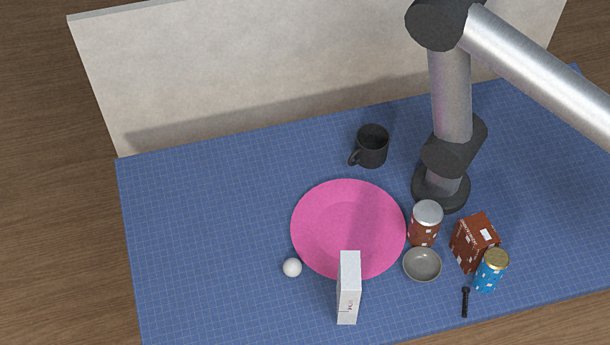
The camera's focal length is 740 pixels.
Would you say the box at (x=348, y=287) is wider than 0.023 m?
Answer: yes
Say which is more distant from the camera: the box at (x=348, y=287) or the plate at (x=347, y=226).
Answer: the plate
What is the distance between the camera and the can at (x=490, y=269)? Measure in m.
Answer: around 1.52 m
